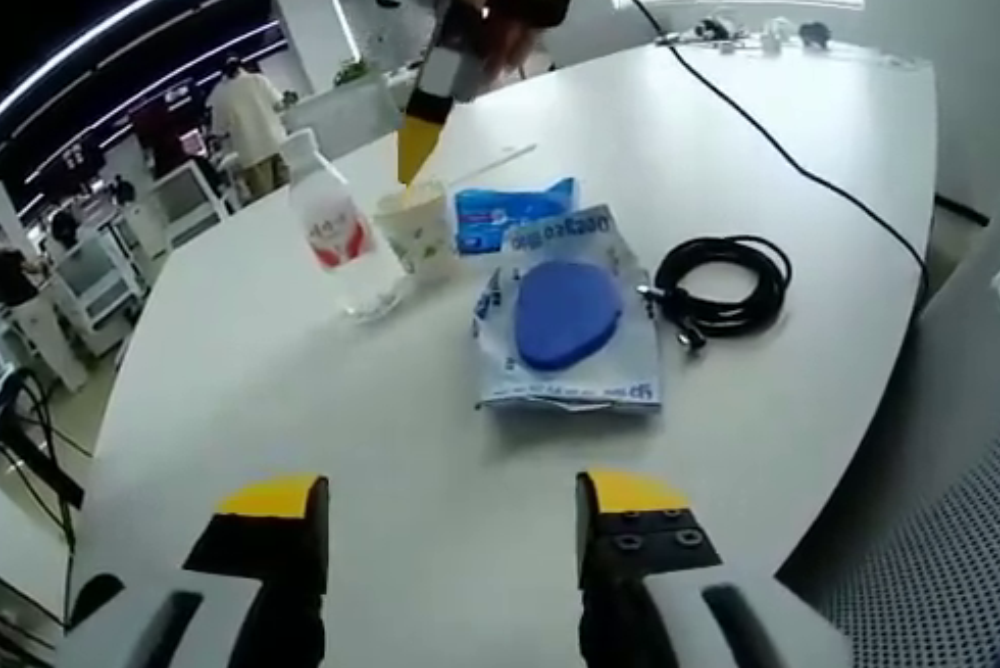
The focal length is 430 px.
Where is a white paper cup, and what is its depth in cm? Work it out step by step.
Position in the image: (413, 219)
Endpoints: (386, 240), (452, 228)
Size in the image = √((452 − 386)² + (240 − 228)²) = 67 px
Physical size ≈ 6.0 cm
Depth = focal length × physical size ÷ size in the image = 430 × 6.0 ÷ 67 = 38.5 cm
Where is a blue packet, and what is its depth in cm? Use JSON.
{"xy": [486, 211], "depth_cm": 44.8}
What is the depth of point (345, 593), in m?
0.18
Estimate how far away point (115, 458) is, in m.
0.33
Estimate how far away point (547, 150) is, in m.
0.62
